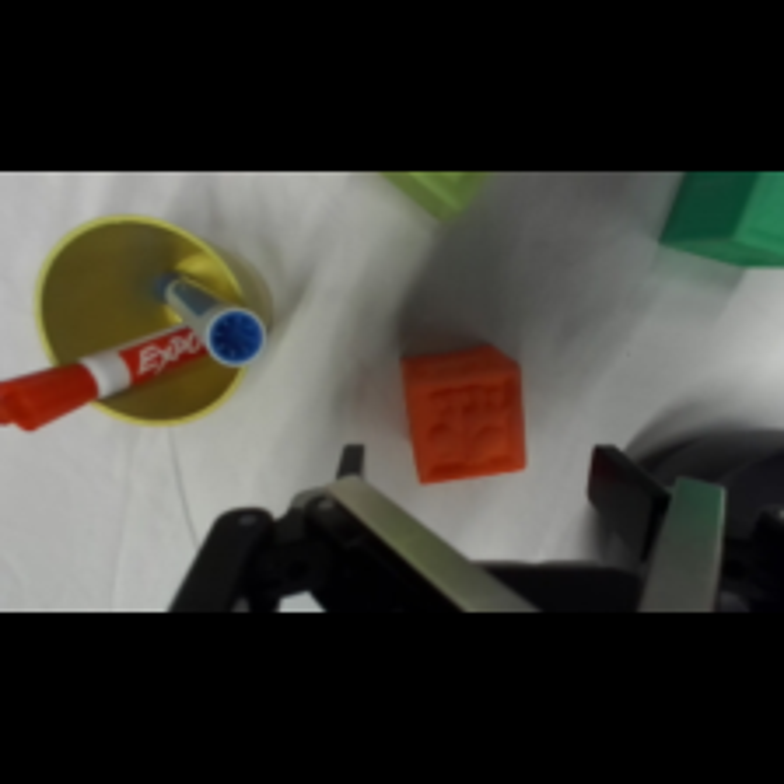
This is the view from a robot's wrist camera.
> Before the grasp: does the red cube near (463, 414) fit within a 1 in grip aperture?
No
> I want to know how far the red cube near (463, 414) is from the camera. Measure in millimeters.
210
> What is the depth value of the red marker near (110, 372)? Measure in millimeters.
163
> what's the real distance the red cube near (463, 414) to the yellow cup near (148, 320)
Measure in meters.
0.170
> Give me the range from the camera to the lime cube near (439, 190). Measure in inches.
7.0
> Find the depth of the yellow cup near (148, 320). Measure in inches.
8.7
